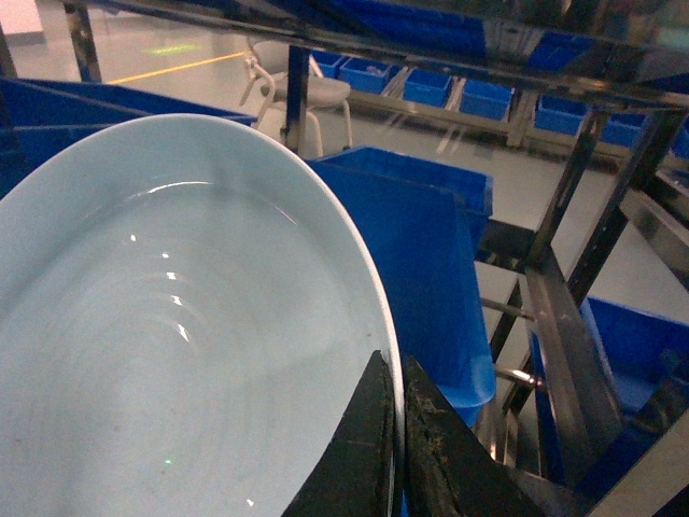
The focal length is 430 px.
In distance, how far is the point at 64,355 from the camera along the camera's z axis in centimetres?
14.4

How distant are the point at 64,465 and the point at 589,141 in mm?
1010

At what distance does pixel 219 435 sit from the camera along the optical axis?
11.9 centimetres

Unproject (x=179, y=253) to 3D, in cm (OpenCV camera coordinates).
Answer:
(-5.6, -0.4, 14.1)

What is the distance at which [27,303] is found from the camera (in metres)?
0.148

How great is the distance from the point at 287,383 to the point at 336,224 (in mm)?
47

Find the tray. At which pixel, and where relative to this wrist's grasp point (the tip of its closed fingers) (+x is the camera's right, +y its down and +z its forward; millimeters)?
[163, 345], offset (-68, 2, 35)

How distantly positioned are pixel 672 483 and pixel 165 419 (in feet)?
1.216

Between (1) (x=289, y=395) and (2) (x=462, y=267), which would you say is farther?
(2) (x=462, y=267)

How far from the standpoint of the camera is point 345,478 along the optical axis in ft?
0.211

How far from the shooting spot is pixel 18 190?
142 mm

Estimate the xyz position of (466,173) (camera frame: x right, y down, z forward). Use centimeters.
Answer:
(28.0, -22.5, 103.9)

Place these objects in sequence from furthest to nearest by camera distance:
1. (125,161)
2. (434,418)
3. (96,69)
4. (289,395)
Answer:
(96,69) > (125,161) > (289,395) > (434,418)

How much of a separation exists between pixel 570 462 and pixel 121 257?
0.506 metres

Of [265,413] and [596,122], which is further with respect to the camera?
[596,122]

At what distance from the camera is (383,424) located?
0.075 metres

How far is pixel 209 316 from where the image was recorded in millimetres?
134

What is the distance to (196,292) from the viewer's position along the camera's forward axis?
138 millimetres
